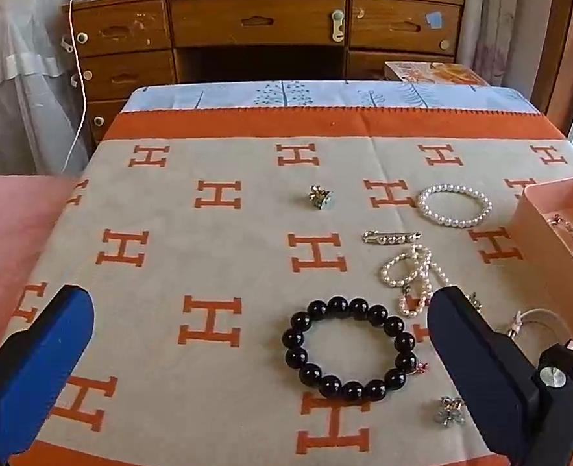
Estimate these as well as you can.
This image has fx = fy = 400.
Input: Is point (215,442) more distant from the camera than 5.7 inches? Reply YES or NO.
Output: YES
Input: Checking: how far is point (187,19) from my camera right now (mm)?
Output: approximately 967 millimeters
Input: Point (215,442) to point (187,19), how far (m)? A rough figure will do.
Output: approximately 1.06 meters
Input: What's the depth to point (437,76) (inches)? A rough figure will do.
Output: approximately 34 inches
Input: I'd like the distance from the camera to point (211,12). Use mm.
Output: approximately 957 millimeters
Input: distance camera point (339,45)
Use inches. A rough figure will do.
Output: approximately 40 inches
